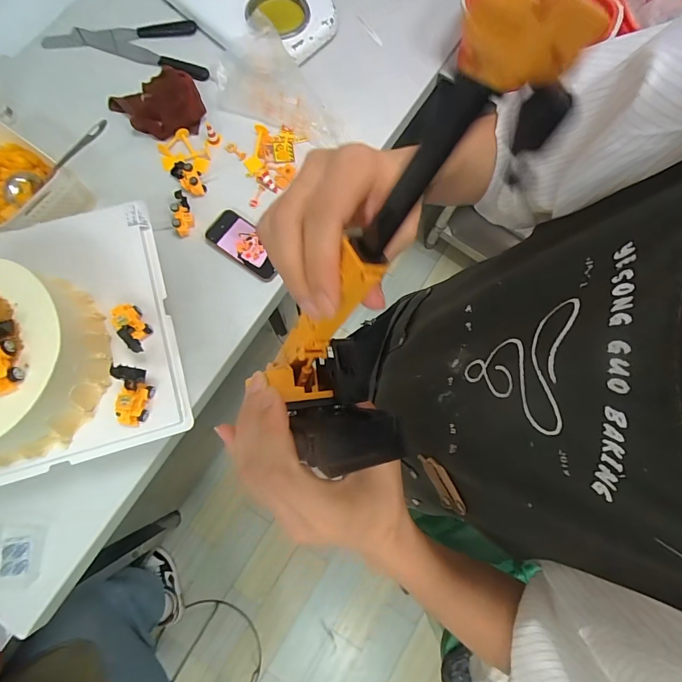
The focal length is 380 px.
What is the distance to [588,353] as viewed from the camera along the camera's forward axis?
220mm

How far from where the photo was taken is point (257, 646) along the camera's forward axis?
4.073 feet

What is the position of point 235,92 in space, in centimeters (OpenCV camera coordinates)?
(-20.6, -48.6, 75.1)

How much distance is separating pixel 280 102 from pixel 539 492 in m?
0.80

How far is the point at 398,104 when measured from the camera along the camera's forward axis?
802 millimetres

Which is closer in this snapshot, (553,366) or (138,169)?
(553,366)

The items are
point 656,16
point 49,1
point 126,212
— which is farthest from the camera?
point 49,1

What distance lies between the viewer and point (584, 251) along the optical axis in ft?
0.83

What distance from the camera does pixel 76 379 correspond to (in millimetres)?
454

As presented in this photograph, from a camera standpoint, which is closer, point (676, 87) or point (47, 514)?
point (676, 87)

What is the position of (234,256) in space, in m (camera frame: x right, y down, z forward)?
(-0.195, -0.154, 0.699)

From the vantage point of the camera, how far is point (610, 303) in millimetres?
218

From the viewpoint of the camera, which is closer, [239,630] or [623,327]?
[623,327]

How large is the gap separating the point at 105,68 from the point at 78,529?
0.90 meters

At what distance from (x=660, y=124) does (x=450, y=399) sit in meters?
0.22

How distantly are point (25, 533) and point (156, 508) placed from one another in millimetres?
737

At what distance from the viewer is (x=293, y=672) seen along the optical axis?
1.22m

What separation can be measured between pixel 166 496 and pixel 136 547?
0.994 ft

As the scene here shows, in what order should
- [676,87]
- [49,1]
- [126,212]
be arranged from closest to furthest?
[676,87], [126,212], [49,1]

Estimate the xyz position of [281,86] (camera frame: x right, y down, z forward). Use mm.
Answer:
(-115, -492, 743)

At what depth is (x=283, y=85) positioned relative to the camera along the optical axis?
74.3cm

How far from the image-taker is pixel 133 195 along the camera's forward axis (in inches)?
28.18

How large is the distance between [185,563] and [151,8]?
1.51 meters
